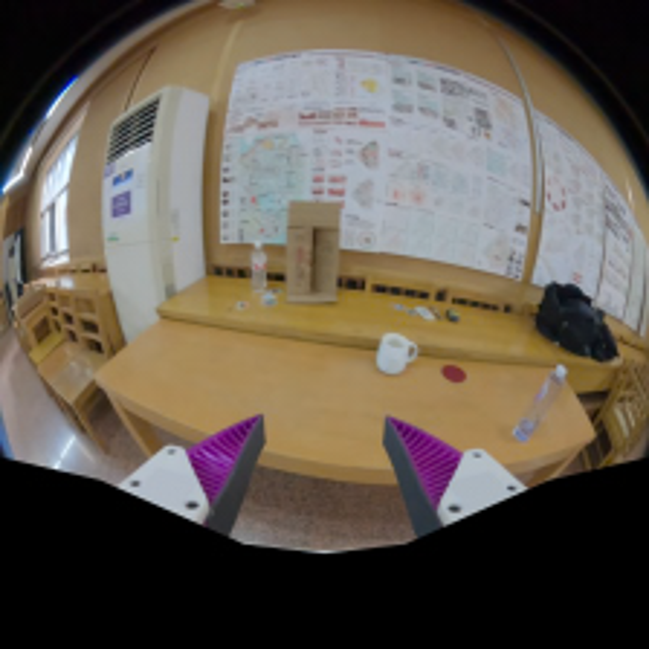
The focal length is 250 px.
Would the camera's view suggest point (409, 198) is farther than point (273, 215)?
No

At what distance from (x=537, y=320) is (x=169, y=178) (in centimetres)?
191.6

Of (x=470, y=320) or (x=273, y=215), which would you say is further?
(x=273, y=215)

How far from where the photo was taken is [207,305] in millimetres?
977

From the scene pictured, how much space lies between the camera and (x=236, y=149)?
1.014 meters

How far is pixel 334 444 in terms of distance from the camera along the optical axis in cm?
50.3

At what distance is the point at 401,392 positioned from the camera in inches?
26.11

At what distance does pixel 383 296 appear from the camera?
117.8 cm

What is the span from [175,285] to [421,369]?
1129 mm

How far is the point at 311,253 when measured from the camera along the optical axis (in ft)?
3.360

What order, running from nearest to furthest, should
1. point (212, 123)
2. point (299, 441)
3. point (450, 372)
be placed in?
1. point (299, 441)
2. point (450, 372)
3. point (212, 123)

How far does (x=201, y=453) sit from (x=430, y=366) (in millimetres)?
790

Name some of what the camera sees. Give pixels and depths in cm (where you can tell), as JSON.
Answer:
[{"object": "dark bag", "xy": [578, 323]}, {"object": "brown paper bag", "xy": [314, 250], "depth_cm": 106.0}, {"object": "small red lid-like disc", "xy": [456, 372], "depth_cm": 74.7}, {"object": "wooden counter", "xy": [291, 392], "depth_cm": 64.3}, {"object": "clear plastic bottle", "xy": [549, 398]}, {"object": "white standing air conditioner", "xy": [155, 181], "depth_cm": 73.5}]

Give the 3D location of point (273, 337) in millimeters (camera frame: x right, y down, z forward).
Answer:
(-178, 48, 873)

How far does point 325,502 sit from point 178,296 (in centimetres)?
118.7

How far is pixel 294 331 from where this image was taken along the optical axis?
86.4 centimetres

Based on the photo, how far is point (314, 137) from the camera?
95.4 cm

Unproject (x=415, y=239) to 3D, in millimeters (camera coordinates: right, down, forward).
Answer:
(431, -401, 1102)
